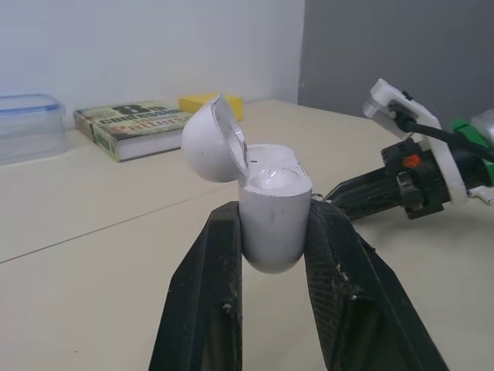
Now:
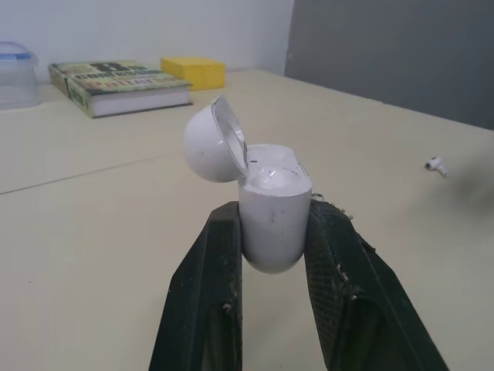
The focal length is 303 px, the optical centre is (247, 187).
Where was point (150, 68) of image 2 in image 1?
[170, 107]
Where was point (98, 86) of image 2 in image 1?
[123, 130]
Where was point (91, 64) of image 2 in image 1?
[113, 108]
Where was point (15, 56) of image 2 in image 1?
[46, 107]
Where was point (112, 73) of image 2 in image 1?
[134, 116]
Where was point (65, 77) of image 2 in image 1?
[90, 123]
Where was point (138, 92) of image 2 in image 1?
[161, 133]
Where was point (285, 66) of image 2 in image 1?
[298, 95]
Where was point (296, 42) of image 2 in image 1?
[308, 70]
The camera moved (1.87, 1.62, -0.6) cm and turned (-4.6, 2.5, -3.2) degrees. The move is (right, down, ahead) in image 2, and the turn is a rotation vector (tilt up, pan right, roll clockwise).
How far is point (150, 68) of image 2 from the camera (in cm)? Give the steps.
Match in image 1: (170, 107)
Lens distortion: small
Without the rotation = (170, 107) rotated by (4.6, -2.5, 3.2) degrees = (159, 74)
Shift in x = 159 − 150 = 9 px, too small to triangulate
Depth ≈ 56.1 cm
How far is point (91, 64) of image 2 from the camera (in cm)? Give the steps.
Match in image 1: (113, 108)
Lens distortion: small
Without the rotation = (113, 108) rotated by (4.6, -2.5, 3.2) degrees = (99, 71)
Shift in x = 99 − 91 = 8 px, too small to triangulate
Depth ≈ 54.2 cm
